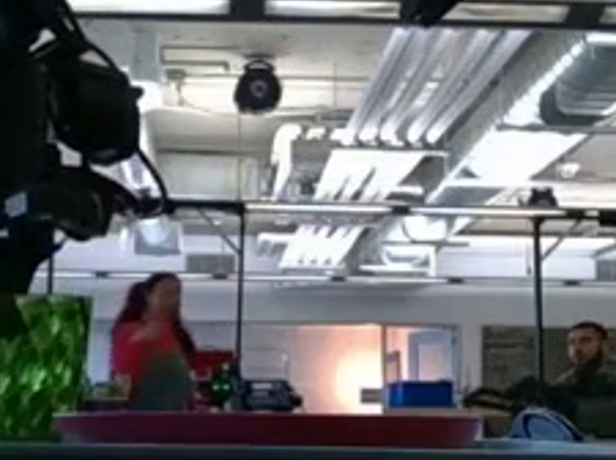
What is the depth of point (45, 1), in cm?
64.3
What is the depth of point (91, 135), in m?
0.69
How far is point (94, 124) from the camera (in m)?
0.69
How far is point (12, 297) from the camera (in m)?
0.64
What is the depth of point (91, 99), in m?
0.68
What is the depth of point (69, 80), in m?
0.68
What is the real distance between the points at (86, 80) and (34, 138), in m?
0.07
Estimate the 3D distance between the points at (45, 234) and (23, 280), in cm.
3.8
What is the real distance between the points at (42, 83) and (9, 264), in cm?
13.5
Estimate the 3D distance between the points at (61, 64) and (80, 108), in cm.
4.6
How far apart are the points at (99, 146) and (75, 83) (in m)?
0.05
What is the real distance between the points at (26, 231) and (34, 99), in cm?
9.8
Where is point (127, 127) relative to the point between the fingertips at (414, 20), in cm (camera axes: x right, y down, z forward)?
-20.6, 5.3, 8.7
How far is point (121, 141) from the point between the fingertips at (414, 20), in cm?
23.9
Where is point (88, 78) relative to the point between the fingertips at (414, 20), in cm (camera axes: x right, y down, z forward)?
-23.3, 2.0, 6.6
